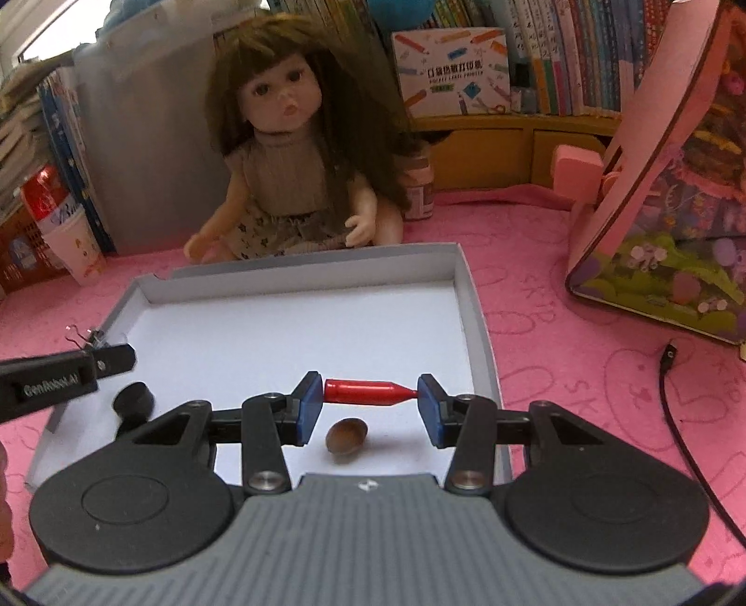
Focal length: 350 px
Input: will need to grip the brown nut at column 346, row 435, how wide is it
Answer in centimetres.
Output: 2.2
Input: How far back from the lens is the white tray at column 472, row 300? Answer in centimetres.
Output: 20.9
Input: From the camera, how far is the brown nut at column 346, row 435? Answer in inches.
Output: 6.8
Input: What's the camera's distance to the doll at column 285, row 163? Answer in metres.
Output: 0.281
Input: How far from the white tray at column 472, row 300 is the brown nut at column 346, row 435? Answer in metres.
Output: 0.110
